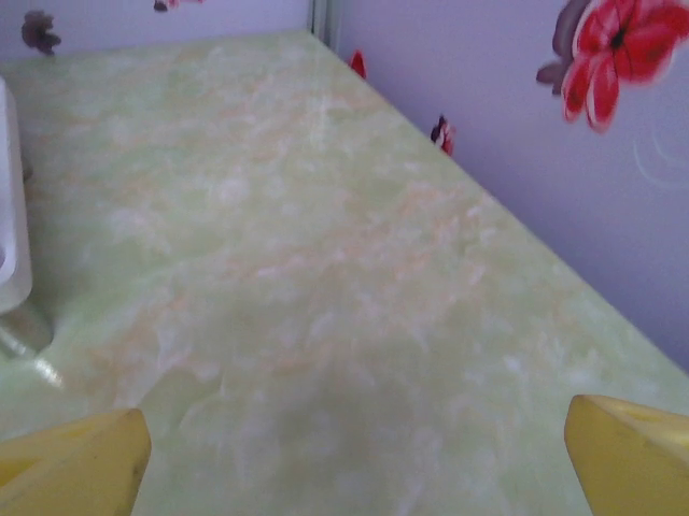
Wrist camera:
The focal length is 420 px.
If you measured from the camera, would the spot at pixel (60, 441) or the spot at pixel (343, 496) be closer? The spot at pixel (60, 441)
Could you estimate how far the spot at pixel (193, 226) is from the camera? Approx. 30.0 cm
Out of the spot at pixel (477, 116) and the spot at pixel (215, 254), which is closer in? The spot at pixel (215, 254)
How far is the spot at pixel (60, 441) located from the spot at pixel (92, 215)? Approx. 26.4 cm
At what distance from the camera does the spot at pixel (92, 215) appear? Approx. 29.6 cm
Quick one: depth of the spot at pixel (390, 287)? Approx. 28.5 cm
